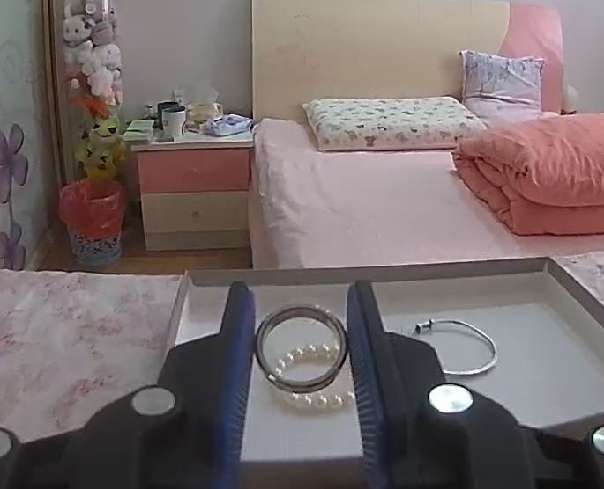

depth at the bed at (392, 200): 151 centimeters
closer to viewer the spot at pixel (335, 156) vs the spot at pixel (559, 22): The spot at pixel (335, 156)
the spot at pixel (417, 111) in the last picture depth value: 206 centimeters
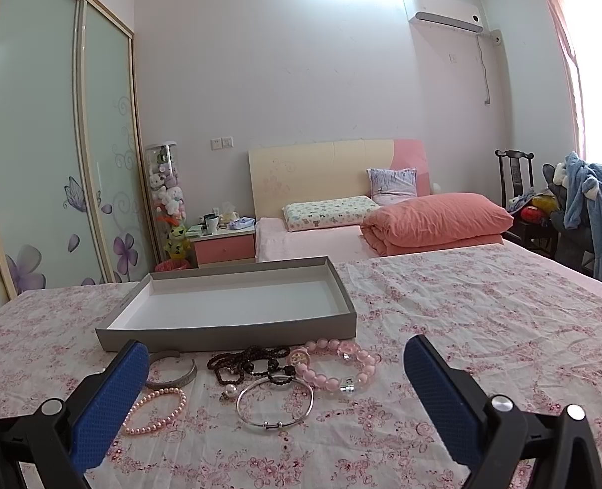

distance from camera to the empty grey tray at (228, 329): 32 centimeters
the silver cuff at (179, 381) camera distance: 27 centimeters
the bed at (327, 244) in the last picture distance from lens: 169 centimeters
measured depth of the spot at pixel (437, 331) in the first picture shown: 42 centimeters
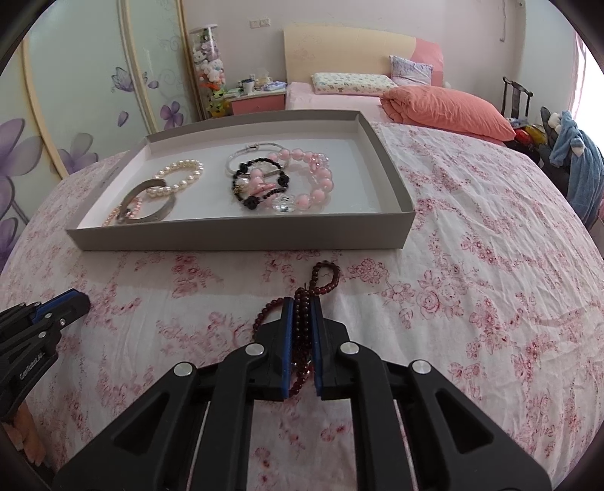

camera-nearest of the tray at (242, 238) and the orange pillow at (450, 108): The tray
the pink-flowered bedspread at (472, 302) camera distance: 12 centimeters
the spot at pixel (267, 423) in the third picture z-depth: 9 centimeters
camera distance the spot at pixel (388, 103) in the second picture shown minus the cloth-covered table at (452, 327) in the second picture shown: 202 centimeters
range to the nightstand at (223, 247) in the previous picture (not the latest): 212 centimeters
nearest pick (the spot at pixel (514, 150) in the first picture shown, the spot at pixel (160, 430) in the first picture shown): The spot at pixel (160, 430) in the first picture shown
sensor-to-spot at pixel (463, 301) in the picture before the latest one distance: 39 centimeters
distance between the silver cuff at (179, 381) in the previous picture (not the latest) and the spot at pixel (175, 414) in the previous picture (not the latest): 4 centimeters
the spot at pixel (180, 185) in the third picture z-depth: 21 centimeters
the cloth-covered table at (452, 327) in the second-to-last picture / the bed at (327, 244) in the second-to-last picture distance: 136 centimeters
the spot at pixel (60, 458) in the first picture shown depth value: 7 centimeters
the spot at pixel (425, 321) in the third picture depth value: 12 centimeters
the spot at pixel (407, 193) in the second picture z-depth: 233 centimeters
